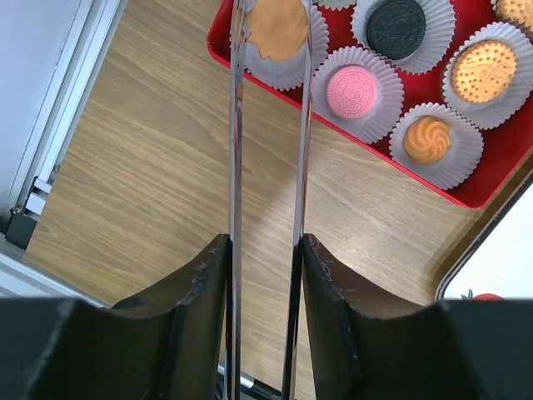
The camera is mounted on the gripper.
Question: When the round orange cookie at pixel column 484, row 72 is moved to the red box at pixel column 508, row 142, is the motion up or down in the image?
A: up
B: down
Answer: B: down

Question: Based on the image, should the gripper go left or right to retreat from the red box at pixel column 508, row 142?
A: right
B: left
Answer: B: left

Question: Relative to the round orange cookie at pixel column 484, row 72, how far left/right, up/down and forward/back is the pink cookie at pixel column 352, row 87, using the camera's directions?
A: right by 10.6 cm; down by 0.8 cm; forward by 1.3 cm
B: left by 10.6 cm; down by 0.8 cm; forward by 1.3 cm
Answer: B: left by 10.6 cm; down by 0.8 cm; forward by 1.3 cm

